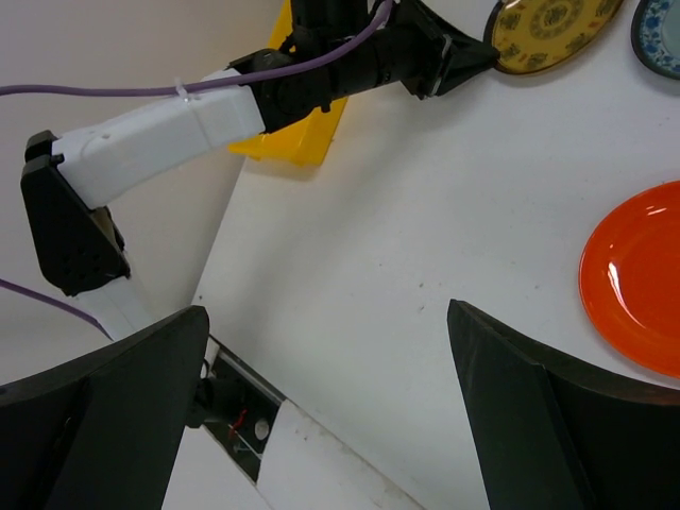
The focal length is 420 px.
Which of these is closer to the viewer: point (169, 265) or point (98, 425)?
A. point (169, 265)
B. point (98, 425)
B.
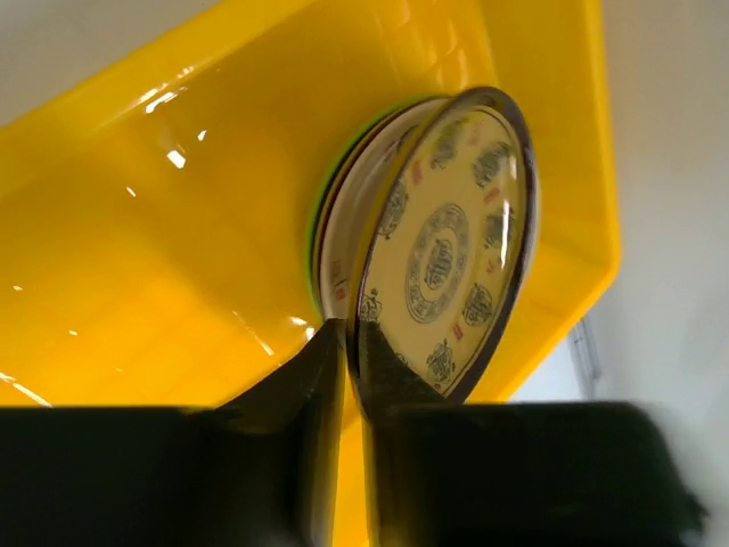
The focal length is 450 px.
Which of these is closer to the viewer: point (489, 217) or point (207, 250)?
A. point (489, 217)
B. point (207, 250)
B.
